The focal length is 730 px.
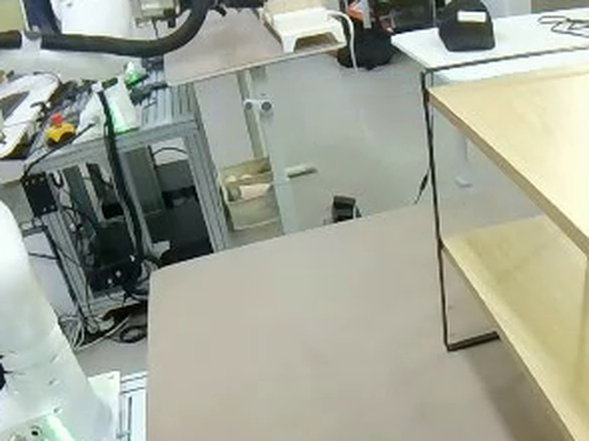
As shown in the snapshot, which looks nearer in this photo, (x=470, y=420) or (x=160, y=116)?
(x=470, y=420)

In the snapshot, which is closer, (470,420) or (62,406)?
(470,420)

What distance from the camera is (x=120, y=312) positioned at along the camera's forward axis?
2740 millimetres

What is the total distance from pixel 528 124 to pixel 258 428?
1.567 ft

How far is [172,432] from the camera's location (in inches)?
34.24

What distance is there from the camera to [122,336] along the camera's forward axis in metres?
2.611

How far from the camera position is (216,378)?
0.945 m

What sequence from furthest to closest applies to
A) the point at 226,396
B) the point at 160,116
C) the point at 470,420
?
the point at 160,116, the point at 226,396, the point at 470,420

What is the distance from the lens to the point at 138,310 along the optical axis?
2.724m

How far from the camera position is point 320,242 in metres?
1.183

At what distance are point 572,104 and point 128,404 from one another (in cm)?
81.6

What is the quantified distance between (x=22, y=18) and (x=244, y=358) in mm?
2510

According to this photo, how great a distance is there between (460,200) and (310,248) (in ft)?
0.878

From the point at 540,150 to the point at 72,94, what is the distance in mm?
2545

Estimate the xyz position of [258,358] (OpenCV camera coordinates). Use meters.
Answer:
(-0.049, 0.183, 0.961)

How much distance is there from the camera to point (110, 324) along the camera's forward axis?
106.03 inches

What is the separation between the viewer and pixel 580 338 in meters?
0.609

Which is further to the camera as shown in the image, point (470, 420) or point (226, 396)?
point (226, 396)

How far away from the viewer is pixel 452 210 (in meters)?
1.182

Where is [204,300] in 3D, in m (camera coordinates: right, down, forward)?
(-0.140, 0.122, 1.120)

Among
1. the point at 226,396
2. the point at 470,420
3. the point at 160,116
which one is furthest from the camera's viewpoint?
the point at 160,116

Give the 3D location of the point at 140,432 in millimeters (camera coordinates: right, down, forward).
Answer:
(-233, 312, 1043)

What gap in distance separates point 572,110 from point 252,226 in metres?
2.315
